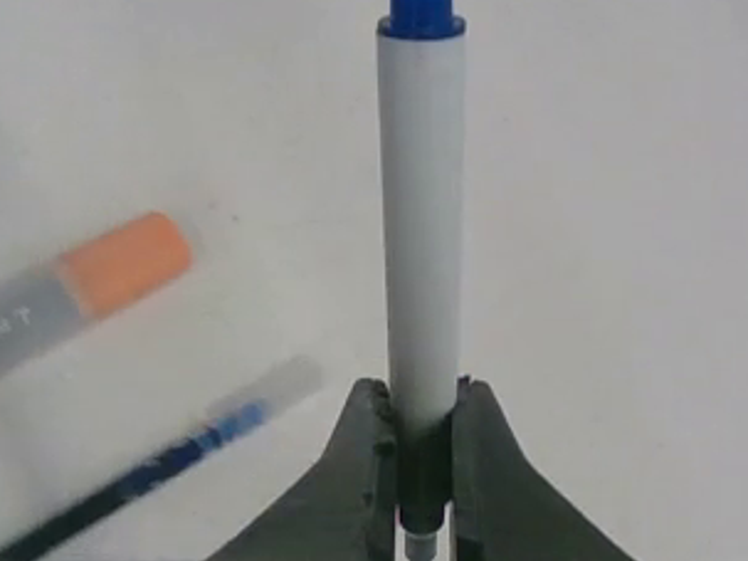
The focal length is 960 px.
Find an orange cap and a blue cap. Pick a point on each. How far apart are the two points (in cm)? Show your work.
Orange cap: pixel (107, 273), depth ≈ 31.4 cm
Blue cap: pixel (420, 1), depth ≈ 10.4 cm
Gap in the image plane ≈ 11.0 cm
Depth gap = 31.4 − 10.4 = 21.0 cm
Straight-line distance = √(gap in the image plane² + depth gap²) = √(11.0² + 21.0²) = 23.7 cm
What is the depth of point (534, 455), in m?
0.41
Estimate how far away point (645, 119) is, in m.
0.53
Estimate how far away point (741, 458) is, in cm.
48.5
